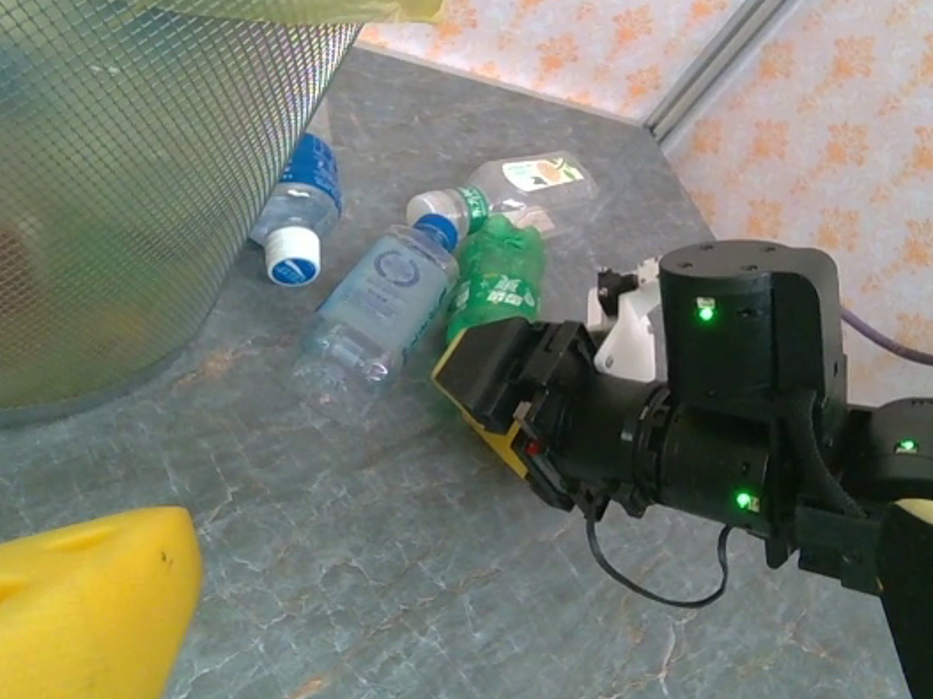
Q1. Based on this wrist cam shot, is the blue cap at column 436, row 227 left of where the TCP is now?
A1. Yes

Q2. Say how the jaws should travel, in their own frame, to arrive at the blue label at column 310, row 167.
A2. 13.4 centimetres to the left, then 4.7 centimetres down, then 33.3 centimetres forward

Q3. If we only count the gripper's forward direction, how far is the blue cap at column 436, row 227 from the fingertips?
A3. 37.4 centimetres

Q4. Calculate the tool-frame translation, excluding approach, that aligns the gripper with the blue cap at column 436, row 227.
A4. 6.7 centimetres to the left, then 10.1 centimetres down

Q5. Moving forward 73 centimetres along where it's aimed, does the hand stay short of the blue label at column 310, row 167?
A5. No

